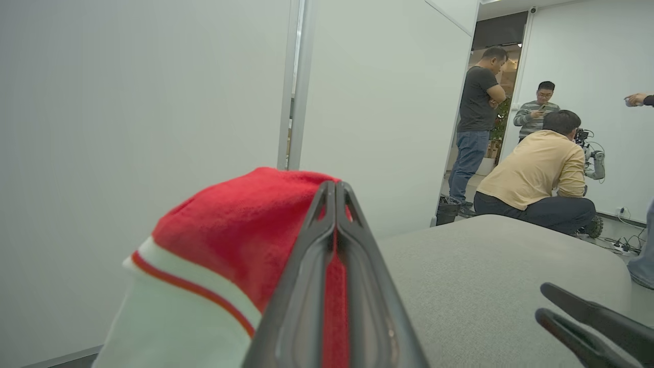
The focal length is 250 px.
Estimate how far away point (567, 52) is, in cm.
282.5
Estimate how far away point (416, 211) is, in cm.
134.7
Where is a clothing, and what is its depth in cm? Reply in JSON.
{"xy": [541, 166], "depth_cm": 168.5}
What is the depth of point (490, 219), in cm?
103.9
